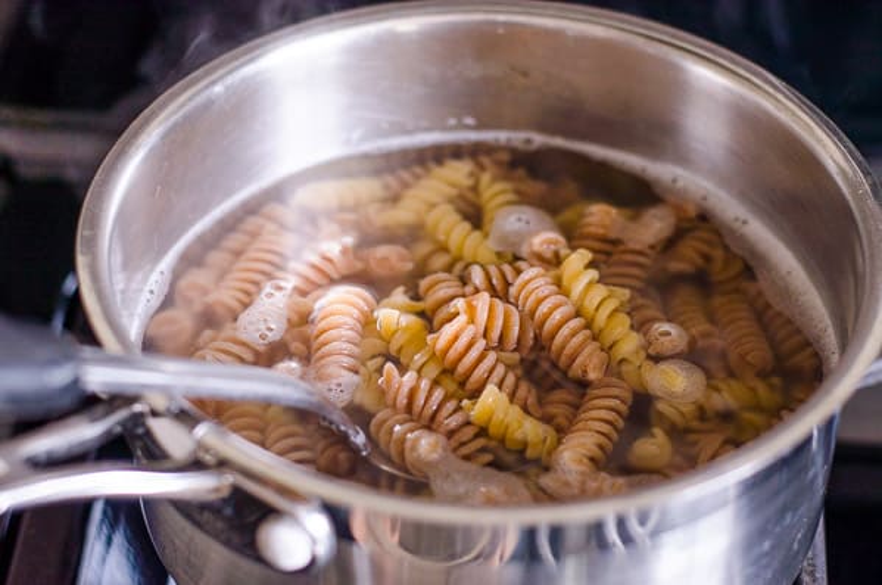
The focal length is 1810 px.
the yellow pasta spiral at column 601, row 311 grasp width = 0.01 m
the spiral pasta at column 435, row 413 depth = 0.47 m
